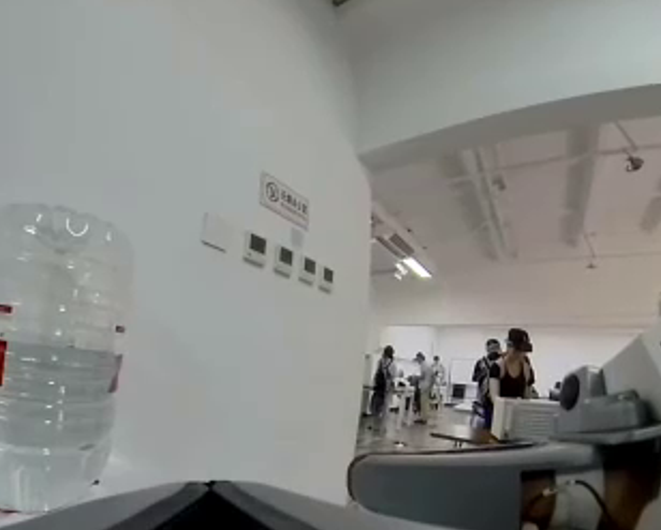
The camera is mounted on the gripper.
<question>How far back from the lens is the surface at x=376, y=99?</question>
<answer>Approx. 71.6 inches.</answer>
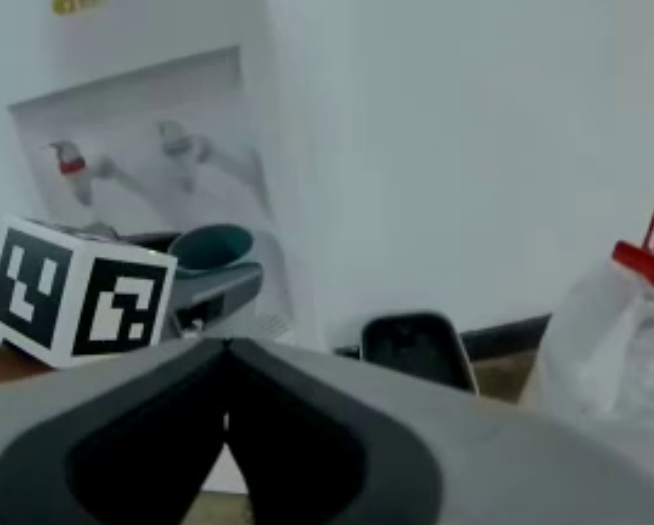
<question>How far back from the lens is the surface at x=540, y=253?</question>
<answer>Approx. 29.6 inches.</answer>
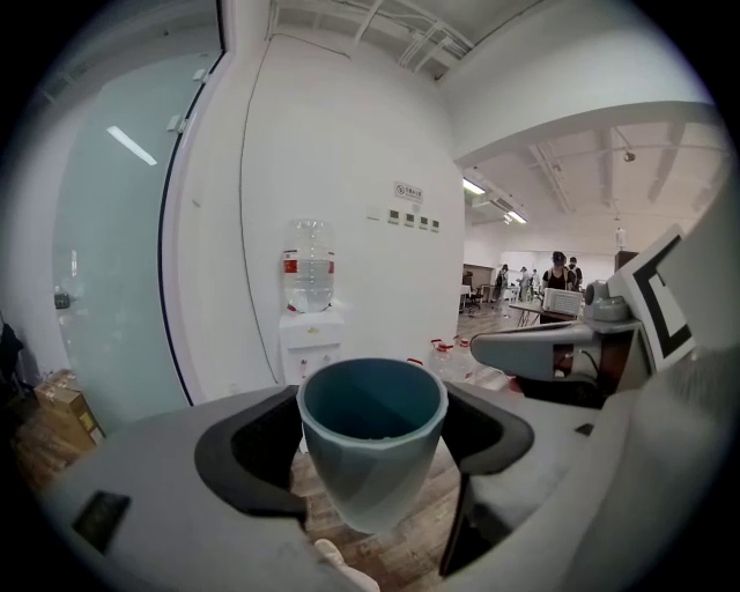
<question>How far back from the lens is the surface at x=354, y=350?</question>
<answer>Approx. 47.2 inches.</answer>
